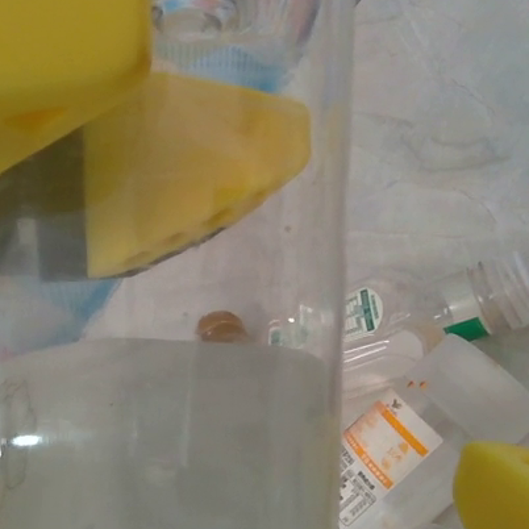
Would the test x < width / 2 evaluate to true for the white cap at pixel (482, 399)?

no

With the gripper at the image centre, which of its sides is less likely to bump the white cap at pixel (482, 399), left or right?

left

